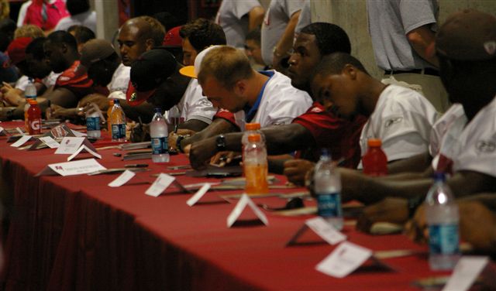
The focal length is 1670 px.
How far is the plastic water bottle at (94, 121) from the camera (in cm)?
919.4
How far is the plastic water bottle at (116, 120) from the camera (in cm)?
905.5
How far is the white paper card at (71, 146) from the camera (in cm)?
800.5
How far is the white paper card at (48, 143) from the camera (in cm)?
866.6
